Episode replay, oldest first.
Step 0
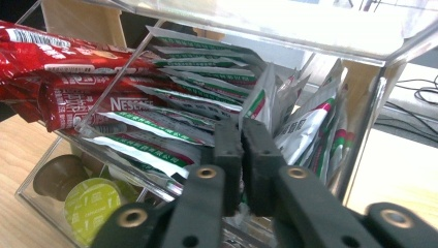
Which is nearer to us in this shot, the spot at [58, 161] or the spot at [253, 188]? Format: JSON {"answer": "spot at [253, 188]"}
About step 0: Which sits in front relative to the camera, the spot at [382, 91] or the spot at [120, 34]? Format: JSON {"answer": "spot at [382, 91]"}
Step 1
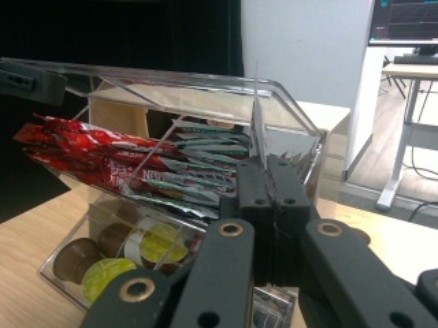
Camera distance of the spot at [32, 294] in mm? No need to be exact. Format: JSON {"answer_mm": 402}
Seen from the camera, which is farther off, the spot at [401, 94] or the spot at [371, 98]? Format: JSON {"answer": "spot at [401, 94]"}
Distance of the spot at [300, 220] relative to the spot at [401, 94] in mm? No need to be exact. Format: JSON {"answer_mm": 4398}
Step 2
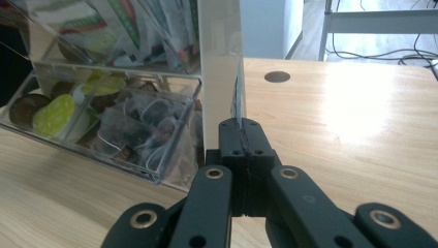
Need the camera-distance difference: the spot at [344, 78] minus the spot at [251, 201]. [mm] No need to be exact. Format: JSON {"answer_mm": 326}
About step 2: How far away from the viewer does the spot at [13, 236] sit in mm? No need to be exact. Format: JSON {"answer_mm": 236}
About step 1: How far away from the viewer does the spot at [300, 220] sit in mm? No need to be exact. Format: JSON {"answer_mm": 78}
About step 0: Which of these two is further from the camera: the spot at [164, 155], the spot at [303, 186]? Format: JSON {"answer": "spot at [164, 155]"}
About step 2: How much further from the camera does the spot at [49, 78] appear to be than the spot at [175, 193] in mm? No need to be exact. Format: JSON {"answer_mm": 54}
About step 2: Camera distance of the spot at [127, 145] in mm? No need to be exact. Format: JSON {"answer_mm": 218}
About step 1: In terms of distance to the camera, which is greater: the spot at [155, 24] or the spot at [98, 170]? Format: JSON {"answer": "spot at [155, 24]"}
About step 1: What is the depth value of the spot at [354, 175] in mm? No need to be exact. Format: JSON {"answer_mm": 1911}
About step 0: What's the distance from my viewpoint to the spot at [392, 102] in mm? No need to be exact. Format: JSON {"answer_mm": 1618}
